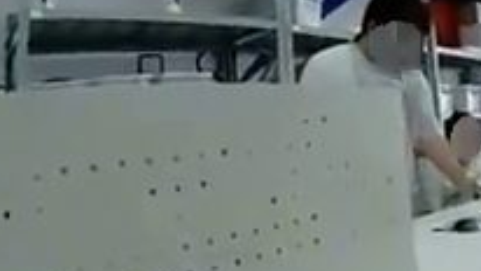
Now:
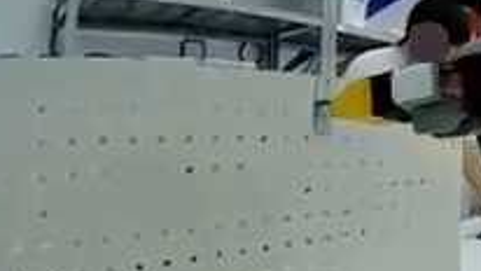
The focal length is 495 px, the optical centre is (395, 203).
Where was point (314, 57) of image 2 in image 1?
[271, 61]
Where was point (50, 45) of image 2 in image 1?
[5, 76]
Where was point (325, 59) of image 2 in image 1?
[283, 63]
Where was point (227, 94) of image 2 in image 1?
[130, 115]
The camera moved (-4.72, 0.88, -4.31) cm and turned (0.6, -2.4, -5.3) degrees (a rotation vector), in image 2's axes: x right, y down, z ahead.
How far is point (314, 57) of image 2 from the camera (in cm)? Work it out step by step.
In image 1: (271, 61)
Lens distortion: too large to triangulate
Depth by eye ≈ 338.3 cm
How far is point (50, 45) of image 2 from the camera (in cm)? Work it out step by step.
In image 1: (5, 76)
Lens distortion: too large to triangulate
Depth by eye ≈ 206.1 cm
